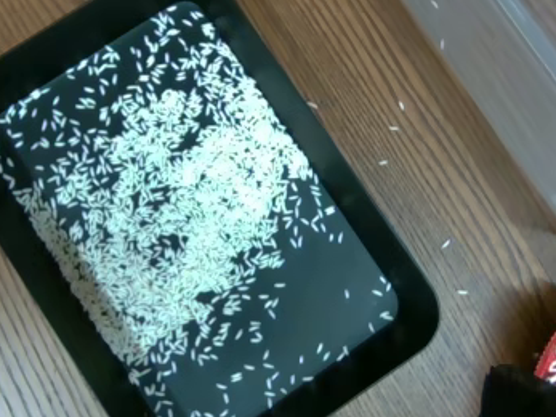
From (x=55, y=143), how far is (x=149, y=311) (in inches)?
4.79

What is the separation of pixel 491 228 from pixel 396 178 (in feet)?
0.225

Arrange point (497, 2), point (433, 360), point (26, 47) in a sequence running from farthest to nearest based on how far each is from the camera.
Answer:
point (433, 360) > point (26, 47) > point (497, 2)

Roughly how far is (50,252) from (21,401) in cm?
9.3

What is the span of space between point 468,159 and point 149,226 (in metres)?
0.210

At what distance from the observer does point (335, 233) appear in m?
0.332

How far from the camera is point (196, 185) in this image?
12.80 inches

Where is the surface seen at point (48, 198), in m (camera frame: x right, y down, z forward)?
(-0.144, -0.006, 0.316)

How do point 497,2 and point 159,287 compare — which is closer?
point 497,2

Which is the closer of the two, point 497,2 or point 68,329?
point 497,2

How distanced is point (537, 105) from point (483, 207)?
82 millimetres

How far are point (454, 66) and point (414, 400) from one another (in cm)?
21.3

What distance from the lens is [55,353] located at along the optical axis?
0.312m

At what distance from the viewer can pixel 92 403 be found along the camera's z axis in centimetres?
31.2

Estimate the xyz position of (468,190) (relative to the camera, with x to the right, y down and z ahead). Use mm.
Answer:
(122, -12, 346)

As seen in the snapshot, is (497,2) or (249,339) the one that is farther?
(249,339)

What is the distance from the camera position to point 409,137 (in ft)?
1.132

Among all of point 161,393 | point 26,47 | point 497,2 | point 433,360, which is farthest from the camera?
point 433,360

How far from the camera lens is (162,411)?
313mm

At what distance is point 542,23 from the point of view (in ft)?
1.183

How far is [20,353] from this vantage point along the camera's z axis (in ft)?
1.018

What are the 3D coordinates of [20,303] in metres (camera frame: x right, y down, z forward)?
(-0.161, 0.059, 0.312)

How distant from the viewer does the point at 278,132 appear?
0.333m
